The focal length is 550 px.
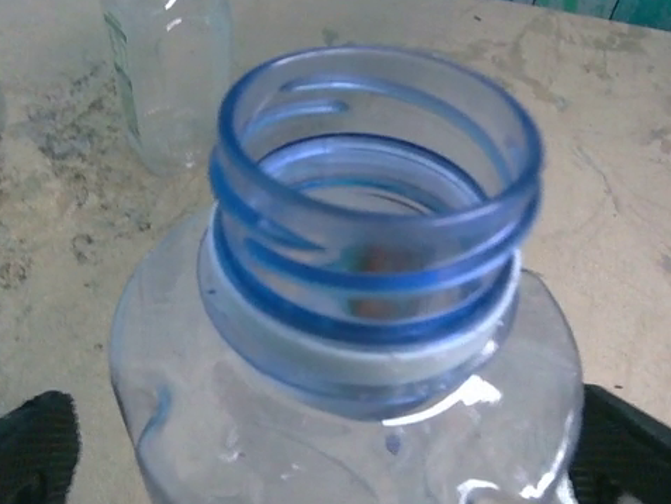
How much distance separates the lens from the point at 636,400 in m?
0.241

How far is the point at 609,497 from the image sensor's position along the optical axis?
8.5 centimetres

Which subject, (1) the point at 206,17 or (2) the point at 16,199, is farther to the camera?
(2) the point at 16,199

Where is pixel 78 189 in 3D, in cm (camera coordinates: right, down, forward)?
(-14.5, -3.5, 30.2)

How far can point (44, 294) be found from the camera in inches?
9.88

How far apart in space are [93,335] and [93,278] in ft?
0.113

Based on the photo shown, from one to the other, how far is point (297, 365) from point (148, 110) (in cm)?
22.9

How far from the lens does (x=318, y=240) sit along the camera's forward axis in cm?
9.1

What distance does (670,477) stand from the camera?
69mm

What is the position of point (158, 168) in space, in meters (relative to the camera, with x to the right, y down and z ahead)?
(-0.103, -0.049, 0.315)

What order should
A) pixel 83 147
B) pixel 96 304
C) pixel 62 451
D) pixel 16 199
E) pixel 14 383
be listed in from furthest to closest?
pixel 83 147 > pixel 16 199 > pixel 96 304 > pixel 14 383 > pixel 62 451

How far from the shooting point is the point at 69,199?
0.296 metres

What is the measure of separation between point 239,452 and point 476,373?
4.6cm

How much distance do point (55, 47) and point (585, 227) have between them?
40.0 cm

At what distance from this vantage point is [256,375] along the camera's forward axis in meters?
0.103

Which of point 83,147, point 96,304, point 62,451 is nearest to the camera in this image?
point 62,451

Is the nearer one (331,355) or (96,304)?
(331,355)

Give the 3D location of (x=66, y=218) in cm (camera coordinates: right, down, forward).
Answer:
(-14.3, -1.8, 28.6)

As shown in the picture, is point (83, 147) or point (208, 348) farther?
point (83, 147)

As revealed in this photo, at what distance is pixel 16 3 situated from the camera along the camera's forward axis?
0.458 m

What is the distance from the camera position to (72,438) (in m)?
0.095

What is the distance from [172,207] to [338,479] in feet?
0.754
